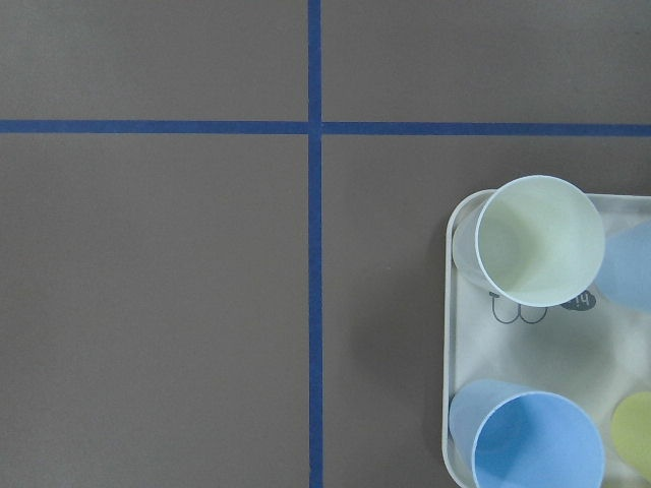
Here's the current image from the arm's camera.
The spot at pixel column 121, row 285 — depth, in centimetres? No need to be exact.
Around 35 centimetres.

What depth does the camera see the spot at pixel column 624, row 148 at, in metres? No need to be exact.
Estimated at 0.37 metres.

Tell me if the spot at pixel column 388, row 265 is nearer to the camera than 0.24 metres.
no

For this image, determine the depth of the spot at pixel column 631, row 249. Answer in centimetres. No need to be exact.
Roughly 30 centimetres from the viewpoint.

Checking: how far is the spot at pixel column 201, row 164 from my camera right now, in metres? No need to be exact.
0.35 metres or so.

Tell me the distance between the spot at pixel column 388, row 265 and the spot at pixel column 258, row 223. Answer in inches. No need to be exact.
Somewhere around 4 inches.

